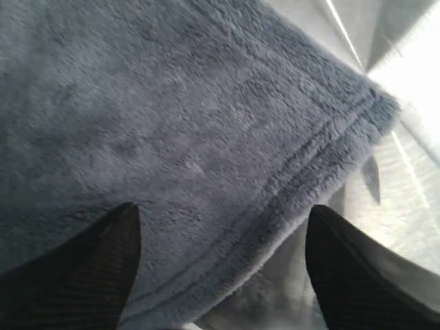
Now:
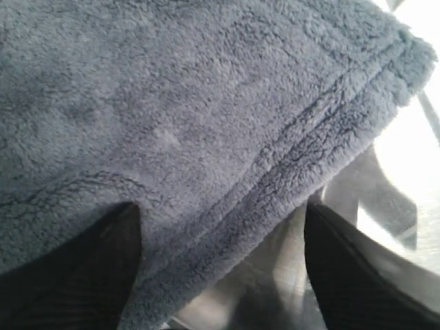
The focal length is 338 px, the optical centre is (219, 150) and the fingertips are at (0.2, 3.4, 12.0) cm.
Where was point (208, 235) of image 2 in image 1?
[233, 250]
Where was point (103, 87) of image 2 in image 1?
[144, 129]
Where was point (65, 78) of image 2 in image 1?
[115, 121]
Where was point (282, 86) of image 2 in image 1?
[284, 129]
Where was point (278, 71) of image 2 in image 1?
[281, 117]
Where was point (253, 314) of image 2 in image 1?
[263, 320]
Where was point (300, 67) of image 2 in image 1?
[297, 114]
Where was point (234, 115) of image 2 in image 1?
[247, 151]
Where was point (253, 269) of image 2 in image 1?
[264, 279]
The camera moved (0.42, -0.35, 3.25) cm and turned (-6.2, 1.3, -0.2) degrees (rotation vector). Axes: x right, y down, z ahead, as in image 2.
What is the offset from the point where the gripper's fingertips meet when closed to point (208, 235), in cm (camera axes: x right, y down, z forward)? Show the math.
In image 1: (233, 250)
Lens distortion: small
With the camera's turn undone = (233, 250) rotated by (6.2, -1.3, 0.2) degrees = (225, 211)
Parallax in y = 211 − 235 = -24 px
Pixels from centre = 211 − 150 = 61 px
Depth = (focal length × move down − pixels from centre × move ahead) / parallax = (338 × (-0.35) − 61 × 3.25) / (-24) = (-118.3 − 198.25) / (-24) = -316.55 / (-24) = 13.2 cm
Right of the camera = (x − centre x) × depth / focal length = (208 − 219) × 13.2 / 338 = -0.4 cm
Down from the camera = (y − centre y) × depth / focal length = (235 − 150) × 13.2 / 338 = 3.3 cm
Offset = (right, down, depth) − fingertips = (-0.4, 3.3, 13.2) − (0.2, 3.4, 12.0) = (-0.6, -0.1, 1.2) cm
Would the fingertips close on that exact spot? maybe
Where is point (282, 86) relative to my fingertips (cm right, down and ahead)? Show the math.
In image 1: (284, 129)
Lens distortion: small
With the camera's turn undone = (284, 129) rotated by (6.2, -1.3, 0.2) degrees = (277, 92)
Parallax in y = 92 − 86 = 6 px, too small to triangulate
Estimated depth ≈ 11.0 cm
Right of the camera = (x − centre x) × depth / focal length = (282 − 219) × 11.0 / 338 = 2.1 cm
Down from the camera = (y − centre y) × depth / focal length = (86 − 150) × 11.0 / 338 = -2.1 cm
Offset = (right, down, depth) − fingertips = (2.1, -2.1, 11.0) − (0.2, 3.4, 12.0) = (1.9, -5.5, -1.0) cm
Would the fingertips close on that exact spot? no
